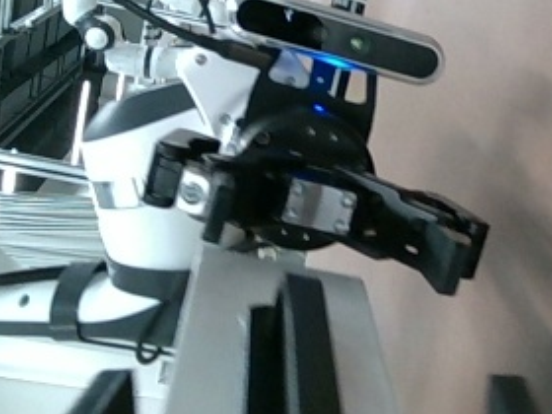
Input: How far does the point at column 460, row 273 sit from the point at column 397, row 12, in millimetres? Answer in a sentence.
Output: It's about 717 millimetres.
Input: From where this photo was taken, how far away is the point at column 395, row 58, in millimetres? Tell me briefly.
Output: 357 millimetres.
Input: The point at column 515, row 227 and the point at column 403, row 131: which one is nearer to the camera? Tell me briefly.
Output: Going with the point at column 515, row 227.
